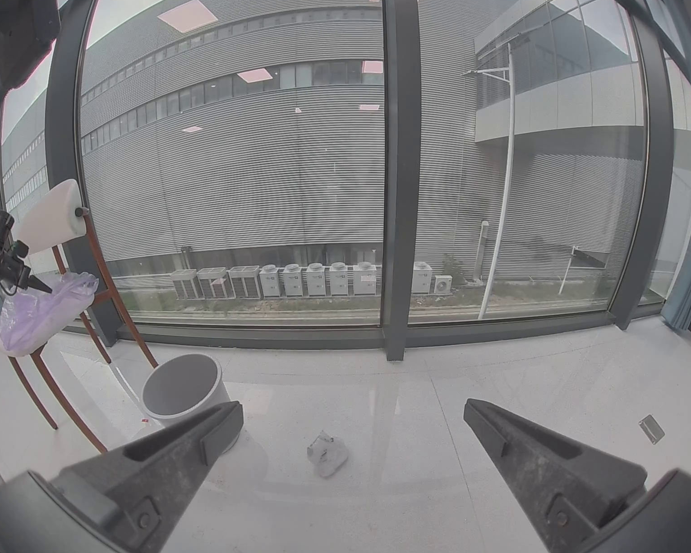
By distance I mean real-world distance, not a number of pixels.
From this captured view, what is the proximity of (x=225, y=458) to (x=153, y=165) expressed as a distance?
1060 millimetres

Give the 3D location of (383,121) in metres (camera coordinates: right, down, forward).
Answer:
(0.120, -0.506, 0.683)

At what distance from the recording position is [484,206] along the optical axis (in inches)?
30.95

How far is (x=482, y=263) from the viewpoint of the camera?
34.34 inches

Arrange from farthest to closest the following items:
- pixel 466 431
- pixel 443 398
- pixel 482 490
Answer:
pixel 443 398, pixel 466 431, pixel 482 490

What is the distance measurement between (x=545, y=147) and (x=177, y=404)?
155.8 centimetres

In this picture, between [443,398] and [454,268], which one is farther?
[454,268]

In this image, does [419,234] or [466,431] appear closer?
[466,431]

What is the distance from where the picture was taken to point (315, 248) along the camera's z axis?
33.79 inches

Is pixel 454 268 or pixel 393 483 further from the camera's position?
pixel 454 268

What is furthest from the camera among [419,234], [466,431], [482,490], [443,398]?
[419,234]

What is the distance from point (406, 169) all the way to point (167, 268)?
1026 mm

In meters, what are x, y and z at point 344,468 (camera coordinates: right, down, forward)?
(-0.007, 0.490, 0.492)

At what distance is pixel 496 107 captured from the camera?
0.634 meters

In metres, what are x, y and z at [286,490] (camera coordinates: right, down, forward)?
(-0.151, 0.521, 0.437)

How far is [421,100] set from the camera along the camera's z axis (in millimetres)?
522

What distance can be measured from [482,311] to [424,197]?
0.575 metres

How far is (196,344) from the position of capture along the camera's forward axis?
3.120ft

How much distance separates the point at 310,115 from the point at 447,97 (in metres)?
0.456

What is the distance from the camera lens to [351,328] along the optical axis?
97.4cm

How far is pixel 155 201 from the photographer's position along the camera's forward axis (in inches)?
30.99

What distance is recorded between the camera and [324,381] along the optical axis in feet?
2.551

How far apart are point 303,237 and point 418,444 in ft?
2.504
